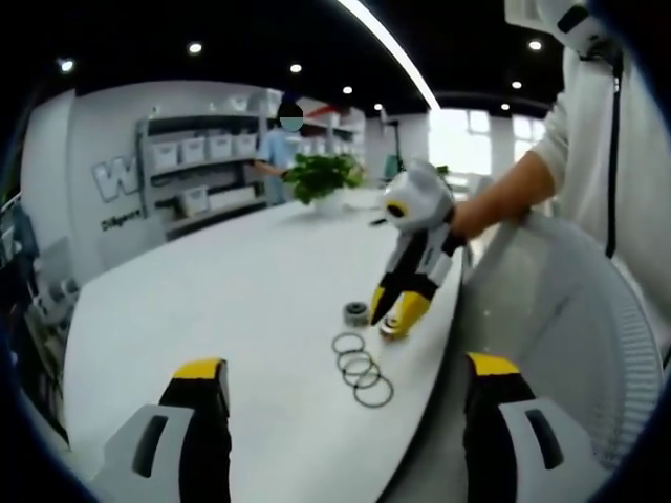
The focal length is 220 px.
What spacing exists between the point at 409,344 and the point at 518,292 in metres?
0.159

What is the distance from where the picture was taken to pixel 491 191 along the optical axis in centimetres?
25.5

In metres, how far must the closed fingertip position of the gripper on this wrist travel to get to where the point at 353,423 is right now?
0.121

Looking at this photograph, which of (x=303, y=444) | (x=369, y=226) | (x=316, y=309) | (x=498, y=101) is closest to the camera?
(x=303, y=444)

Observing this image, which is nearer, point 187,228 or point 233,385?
point 233,385

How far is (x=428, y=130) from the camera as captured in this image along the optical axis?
4.354 meters

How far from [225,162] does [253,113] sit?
0.663 meters

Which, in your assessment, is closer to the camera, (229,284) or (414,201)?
(414,201)

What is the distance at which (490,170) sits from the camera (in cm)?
387.1

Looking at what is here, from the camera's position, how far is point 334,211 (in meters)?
1.007

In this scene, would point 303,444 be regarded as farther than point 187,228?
No

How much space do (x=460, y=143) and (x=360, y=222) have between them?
4.770 m

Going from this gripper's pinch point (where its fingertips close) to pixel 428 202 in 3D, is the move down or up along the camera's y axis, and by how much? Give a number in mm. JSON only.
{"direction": "up", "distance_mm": 116}

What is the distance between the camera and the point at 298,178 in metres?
0.921

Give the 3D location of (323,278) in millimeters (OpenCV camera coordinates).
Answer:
(-39, 46, 467)

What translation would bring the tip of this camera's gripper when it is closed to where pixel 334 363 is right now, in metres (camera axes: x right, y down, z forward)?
(-0.012, 0.073, 0.139)

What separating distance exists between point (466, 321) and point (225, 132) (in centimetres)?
310.9

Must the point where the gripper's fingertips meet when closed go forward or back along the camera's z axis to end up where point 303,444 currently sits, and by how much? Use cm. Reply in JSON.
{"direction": "forward", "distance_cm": 3.6}

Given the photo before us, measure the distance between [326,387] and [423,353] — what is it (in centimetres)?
12.8

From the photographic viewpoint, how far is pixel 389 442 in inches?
5.91

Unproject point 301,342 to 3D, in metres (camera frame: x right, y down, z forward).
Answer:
(-0.057, 0.120, 0.293)

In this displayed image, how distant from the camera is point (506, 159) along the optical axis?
11.745ft

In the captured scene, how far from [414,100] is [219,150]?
4648 millimetres

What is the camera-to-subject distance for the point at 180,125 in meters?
1.634

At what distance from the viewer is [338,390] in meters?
0.215

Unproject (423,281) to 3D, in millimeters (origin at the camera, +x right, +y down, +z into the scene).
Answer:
(84, 26, 222)

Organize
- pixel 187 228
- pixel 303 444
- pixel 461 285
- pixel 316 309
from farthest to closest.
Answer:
pixel 187 228 > pixel 461 285 > pixel 316 309 > pixel 303 444
